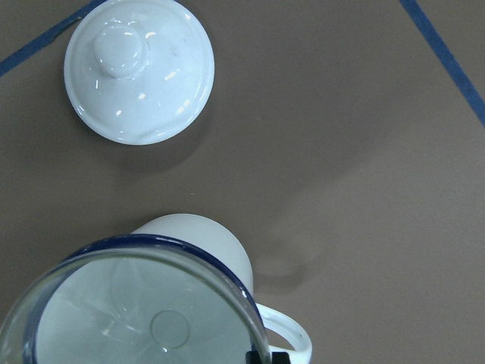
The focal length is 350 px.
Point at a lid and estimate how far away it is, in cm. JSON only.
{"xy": [139, 64], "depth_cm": 21.7}
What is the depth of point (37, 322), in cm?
16.7
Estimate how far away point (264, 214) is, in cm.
25.4
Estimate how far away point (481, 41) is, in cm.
24.8
